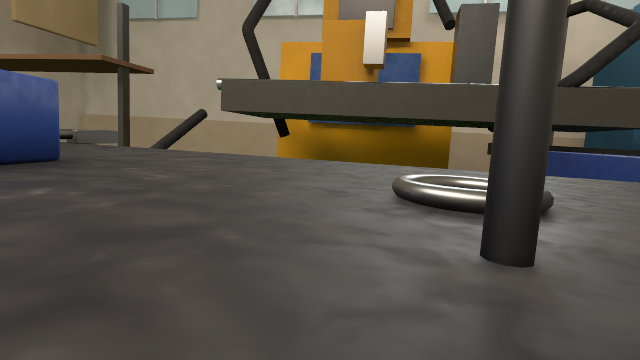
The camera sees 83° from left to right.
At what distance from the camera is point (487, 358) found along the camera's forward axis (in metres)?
0.08

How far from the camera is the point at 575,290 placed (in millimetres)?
116

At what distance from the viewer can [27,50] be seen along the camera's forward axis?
4.60 metres

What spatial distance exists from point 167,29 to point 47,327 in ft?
18.98

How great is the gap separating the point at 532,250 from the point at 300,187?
202mm

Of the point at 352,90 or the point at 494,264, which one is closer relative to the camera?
the point at 494,264

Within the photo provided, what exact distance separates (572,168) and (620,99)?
0.48 m

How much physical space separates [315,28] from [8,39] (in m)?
3.71

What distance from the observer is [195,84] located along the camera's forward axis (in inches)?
198.36

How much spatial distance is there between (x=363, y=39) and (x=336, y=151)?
90.8cm

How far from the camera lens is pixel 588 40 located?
3.95m

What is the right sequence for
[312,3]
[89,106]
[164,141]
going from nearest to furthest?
[164,141] < [312,3] < [89,106]

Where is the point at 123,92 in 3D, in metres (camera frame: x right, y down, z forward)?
(-1.234, -0.550, 2.278)

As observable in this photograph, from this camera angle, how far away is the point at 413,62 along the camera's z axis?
2.24 m

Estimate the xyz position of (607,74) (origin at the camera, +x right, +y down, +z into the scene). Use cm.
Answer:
(232.8, -85.4, 293.6)

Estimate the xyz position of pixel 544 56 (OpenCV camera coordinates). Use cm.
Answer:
(7.8, -4.3, 12.6)

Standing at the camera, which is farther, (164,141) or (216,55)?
(216,55)

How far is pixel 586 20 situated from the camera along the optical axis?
3.93 meters

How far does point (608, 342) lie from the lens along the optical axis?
8.5 cm

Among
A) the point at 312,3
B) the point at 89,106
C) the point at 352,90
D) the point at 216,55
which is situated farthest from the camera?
the point at 89,106

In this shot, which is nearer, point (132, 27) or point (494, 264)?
point (494, 264)

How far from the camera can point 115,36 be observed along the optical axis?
17.197 ft

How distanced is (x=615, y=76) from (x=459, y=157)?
1700mm
